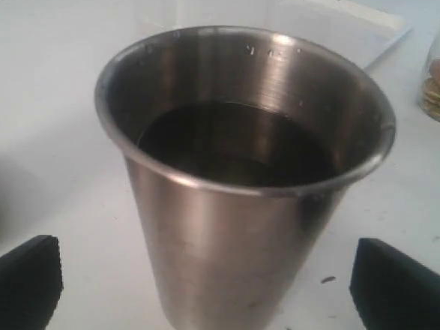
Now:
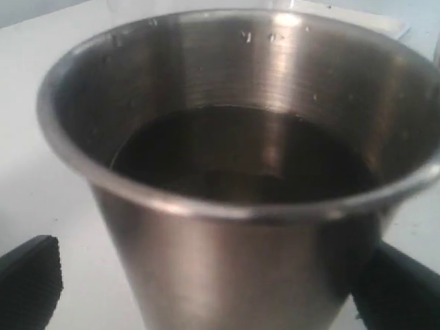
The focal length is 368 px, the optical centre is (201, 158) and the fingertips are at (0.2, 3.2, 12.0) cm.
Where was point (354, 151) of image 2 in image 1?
[325, 148]
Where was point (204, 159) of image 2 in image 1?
[208, 143]
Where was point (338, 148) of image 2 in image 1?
[314, 145]
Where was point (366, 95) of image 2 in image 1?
[337, 108]
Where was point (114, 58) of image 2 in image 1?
[145, 62]
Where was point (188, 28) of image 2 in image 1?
[204, 40]
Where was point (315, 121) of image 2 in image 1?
[299, 121]
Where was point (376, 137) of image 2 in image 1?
[341, 140]
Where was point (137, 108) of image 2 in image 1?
[159, 99]
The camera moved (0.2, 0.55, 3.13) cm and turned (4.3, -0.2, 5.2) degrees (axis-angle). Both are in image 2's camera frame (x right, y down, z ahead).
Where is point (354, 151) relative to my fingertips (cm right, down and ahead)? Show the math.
Same point in image 1: (325, 148)
Lens distortion: small
Without the rotation = (325, 148) rotated by (-4.3, 0.2, -5.2) degrees = (326, 164)
Disparity in x = 326 − 354 = -28 px
Pixels from centre = 326 − 201 = 125 px
Depth = (focal length × move right − pixels from centre × move ahead) / disparity = (368 × 0.2 − 125 × 3.13) / (-28) = (73.6 − 391.25) / (-28) = -317.65 / (-28) = 11.3 cm
Right of the camera = (x − centre x) × depth / focal length = (354 − 201) × 11.3 / 368 = 4.7 cm
Down from the camera = (y − centre y) × depth / focal length = (151 − 158) × 11.3 / 368 = -0.2 cm
From the fingertips = (right, down, depth) − fingertips = (4.7, -0.2, 11.3) − (0.2, 3.2, 12.0) = (4.5, -3.4, -0.7) cm
Between the fingers? no
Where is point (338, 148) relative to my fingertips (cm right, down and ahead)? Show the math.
Same point in image 1: (314, 145)
Lens distortion: small
Without the rotation = (314, 145) rotated by (-4.3, 0.2, -5.2) degrees = (315, 162)
Disparity in x = 315 − 338 = -23 px
Pixels from centre = 315 − 201 = 114 px
Depth = (focal length × move right − pixels from centre × move ahead) / disparity = (368 × 0.2 − 114 × 3.13) / (-23) = (73.6 − 356.82) / (-23) = -283.22 / (-23) = 12.3 cm
Right of the camera = (x − centre x) × depth / focal length = (338 − 201) × 12.3 / 368 = 4.6 cm
Down from the camera = (y − centre y) × depth / focal length = (148 − 158) × 12.3 / 368 = -0.3 cm
From the fingertips = (right, down, depth) − fingertips = (4.6, -0.3, 12.3) − (0.2, 3.2, 12.0) = (4.4, -3.5, 0.3) cm
Between the fingers? no
